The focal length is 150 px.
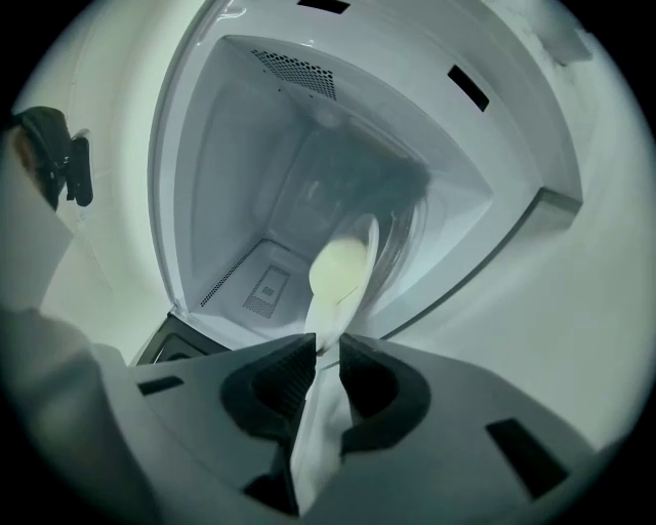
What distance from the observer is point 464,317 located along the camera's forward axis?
9.2cm

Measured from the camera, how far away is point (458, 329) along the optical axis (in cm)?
9.1

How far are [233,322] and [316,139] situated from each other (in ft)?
1.139

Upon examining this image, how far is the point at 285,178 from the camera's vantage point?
0.974ft

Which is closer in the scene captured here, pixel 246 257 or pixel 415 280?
pixel 415 280

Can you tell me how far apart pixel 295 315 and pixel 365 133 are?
11.61 inches

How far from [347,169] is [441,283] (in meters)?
0.276

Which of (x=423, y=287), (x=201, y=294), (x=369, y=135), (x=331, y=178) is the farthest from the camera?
(x=331, y=178)

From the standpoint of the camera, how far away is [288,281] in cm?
34.7

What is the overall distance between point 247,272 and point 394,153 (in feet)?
1.001

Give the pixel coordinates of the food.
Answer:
[337, 270]

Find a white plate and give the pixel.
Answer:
(320, 431)

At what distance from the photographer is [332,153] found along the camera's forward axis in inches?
10.50

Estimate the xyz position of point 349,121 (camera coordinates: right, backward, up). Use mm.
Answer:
(19, -112, 126)

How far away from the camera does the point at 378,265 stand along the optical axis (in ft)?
0.465

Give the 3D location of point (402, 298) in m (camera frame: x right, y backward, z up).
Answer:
(0.056, -0.108, -0.029)

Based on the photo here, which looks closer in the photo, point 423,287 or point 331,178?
point 423,287

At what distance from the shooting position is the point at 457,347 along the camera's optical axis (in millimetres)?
85

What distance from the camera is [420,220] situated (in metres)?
0.122
